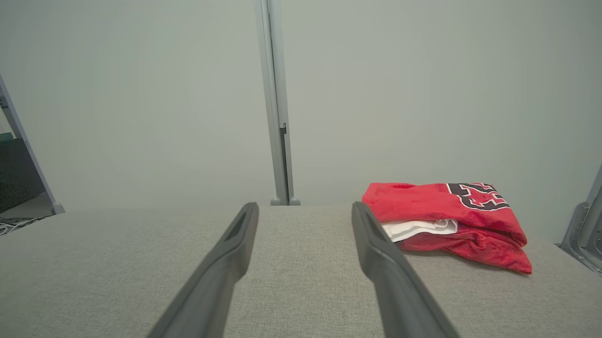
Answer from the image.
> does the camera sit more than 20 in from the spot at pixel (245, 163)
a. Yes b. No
a
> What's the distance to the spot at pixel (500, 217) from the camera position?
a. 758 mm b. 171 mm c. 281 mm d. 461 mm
c
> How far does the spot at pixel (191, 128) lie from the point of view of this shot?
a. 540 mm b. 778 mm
b
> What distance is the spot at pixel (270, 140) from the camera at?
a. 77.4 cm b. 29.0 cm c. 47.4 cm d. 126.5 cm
a
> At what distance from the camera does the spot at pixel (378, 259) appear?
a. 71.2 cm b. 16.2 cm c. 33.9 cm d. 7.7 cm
d
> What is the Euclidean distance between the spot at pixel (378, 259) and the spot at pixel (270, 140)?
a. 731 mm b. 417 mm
a
